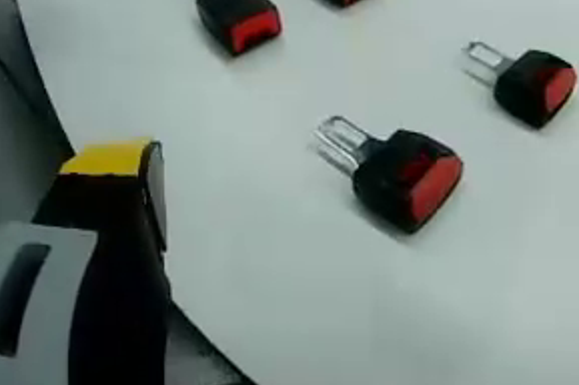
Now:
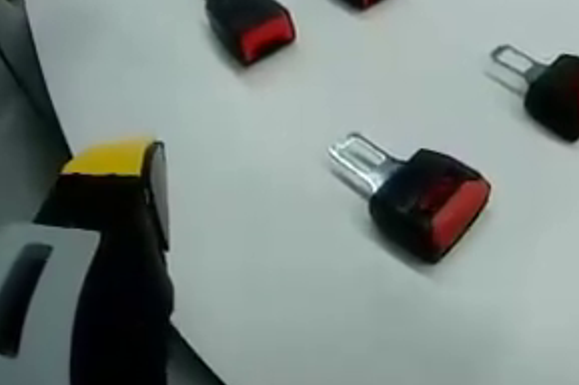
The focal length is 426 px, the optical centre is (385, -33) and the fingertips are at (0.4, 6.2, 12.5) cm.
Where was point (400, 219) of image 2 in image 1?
[381, 192]
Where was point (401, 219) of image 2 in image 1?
[382, 192]
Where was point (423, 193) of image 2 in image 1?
[401, 167]
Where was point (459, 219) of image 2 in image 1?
[435, 192]
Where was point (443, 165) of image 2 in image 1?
[419, 143]
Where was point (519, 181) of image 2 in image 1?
[490, 161]
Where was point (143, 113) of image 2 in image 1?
[133, 104]
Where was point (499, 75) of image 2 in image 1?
[470, 68]
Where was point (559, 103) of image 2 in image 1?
[526, 94]
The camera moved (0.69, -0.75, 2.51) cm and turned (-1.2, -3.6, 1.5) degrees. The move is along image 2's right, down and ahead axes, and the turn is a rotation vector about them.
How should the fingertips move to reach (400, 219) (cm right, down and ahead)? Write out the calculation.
Same point in image 1: (381, 192)
Lens distortion: too large to triangulate
Estimated depth ~ 17.9 cm
Right of the camera ~ 0.7 cm
Down from the camera ~ 12.2 cm
From the fingertips = (right, down, depth) - fingertips = (0.7, 12.2, 17.9) - (0.4, 6.2, 12.5) = (0.3, 6.0, 5.4) cm
Between the fingers? no
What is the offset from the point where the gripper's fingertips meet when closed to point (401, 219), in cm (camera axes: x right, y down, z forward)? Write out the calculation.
Same point in image 1: (382, 192)
Lens distortion: too large to triangulate
Estimated depth ~ 17.8 cm
Right of the camera ~ 0.8 cm
Down from the camera ~ 12.1 cm
From the fingertips = (right, down, depth) - fingertips = (0.8, 12.1, 17.8) - (0.4, 6.2, 12.5) = (0.4, 5.9, 5.3) cm
Between the fingers? no
